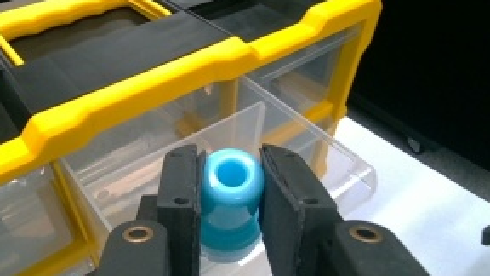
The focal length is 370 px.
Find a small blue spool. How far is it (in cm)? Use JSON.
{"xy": [232, 184], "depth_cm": 10.5}
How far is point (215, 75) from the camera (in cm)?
21.2
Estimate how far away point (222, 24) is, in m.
0.250
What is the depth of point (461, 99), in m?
1.145
